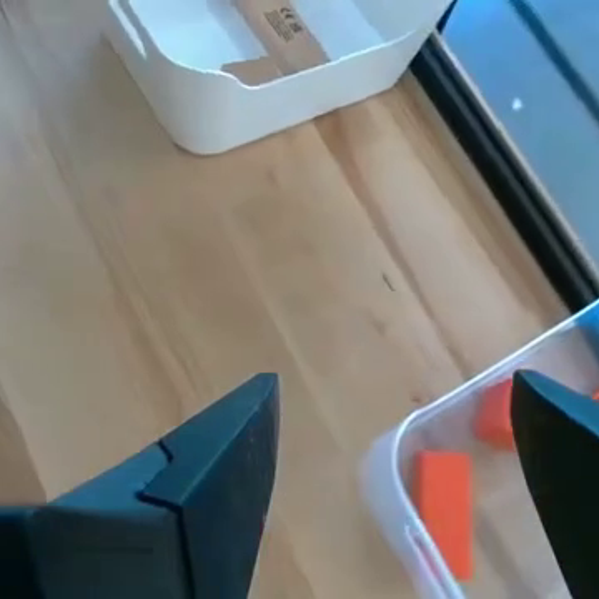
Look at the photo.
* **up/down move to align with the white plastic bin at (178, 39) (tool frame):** up: 9 cm
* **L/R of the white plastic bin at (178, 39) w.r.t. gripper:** left
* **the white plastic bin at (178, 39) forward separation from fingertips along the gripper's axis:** 31 cm
